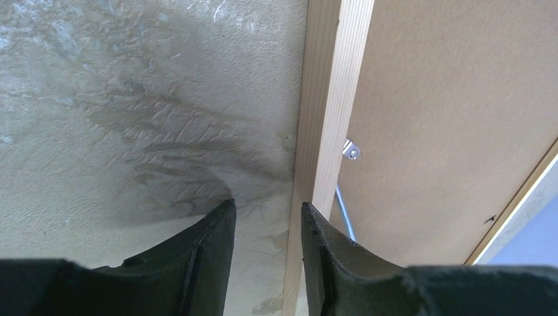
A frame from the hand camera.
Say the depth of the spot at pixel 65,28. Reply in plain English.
Roughly 8.0 cm from the viewpoint.

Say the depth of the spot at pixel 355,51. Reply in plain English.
Roughly 10.8 cm from the viewpoint.

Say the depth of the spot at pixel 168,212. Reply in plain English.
Roughly 13.3 cm from the viewpoint.

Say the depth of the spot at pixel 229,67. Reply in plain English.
Roughly 10.8 cm from the viewpoint.

